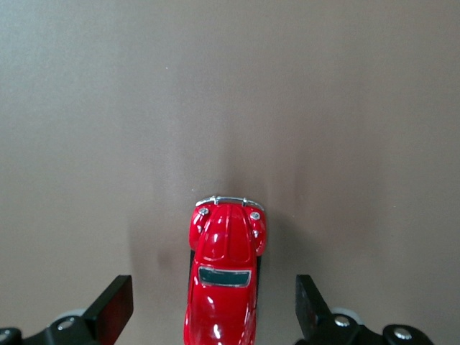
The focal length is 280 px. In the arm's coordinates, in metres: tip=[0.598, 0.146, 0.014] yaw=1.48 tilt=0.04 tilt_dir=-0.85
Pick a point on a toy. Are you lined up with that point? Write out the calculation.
Toy: at (223, 287)
Where the gripper would land: (214, 280)
Error right in the image ≈ 0.007 m
Error up in the image ≈ 0.009 m, ignoring height (the point only appears below the landing spot because of the viewpoint)
Image right, in the arm's axes = (cos(yaw), sin(yaw)) = (cos(1.48), sin(1.48)) = (0.091, 0.996)
Image up, in the arm's axes = (-sin(yaw), cos(yaw)) = (-0.996, 0.091)
Move = error right * image right + error up * image up = 0.007 * (0.091, 0.996) + 0.009 * (-0.996, 0.091) = (-0.008, 0.008) m
New position = tip + move = (0.598, 0.146) + (-0.008, 0.008) = (0.590, 0.154) m
Distance to move = sqrt((-0.008)^2 + 0.008^2) = 0.011 m
Lined up (within 0.02 m)? 0.011 < 0.02, so yes
